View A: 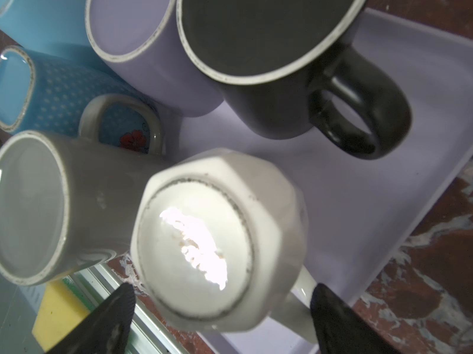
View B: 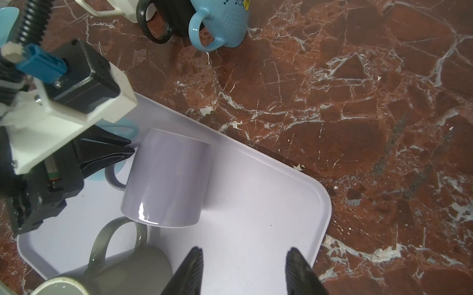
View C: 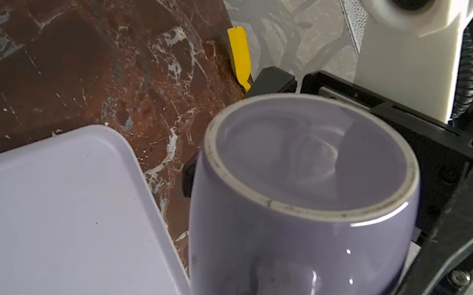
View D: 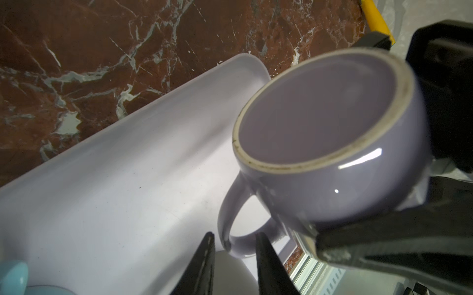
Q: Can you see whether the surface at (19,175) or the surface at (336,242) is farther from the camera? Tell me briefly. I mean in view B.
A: The surface at (336,242), I'd say.
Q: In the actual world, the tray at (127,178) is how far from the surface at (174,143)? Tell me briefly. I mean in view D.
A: Approximately 5.4 centimeters.
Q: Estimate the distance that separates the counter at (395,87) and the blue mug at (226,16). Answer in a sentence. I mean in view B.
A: It's about 24.7 centimeters.
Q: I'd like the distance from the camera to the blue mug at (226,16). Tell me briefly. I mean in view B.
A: Depth: 25.8 centimeters.
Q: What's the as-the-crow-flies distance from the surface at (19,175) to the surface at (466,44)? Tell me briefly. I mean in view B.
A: Looks like 50.7 centimeters.
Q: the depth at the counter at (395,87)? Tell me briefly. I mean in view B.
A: Somewhere near 26.7 centimeters.
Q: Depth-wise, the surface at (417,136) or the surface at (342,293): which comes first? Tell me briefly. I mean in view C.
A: Closer: the surface at (342,293)
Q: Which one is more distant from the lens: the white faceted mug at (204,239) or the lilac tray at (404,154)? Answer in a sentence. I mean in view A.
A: The farther one is the lilac tray.
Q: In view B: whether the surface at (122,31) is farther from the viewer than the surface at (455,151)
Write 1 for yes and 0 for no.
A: 1
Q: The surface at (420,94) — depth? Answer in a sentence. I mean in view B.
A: The surface at (420,94) sits about 25.9 centimeters away.
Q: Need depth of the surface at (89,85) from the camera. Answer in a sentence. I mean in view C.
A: It's about 31.8 centimeters away.
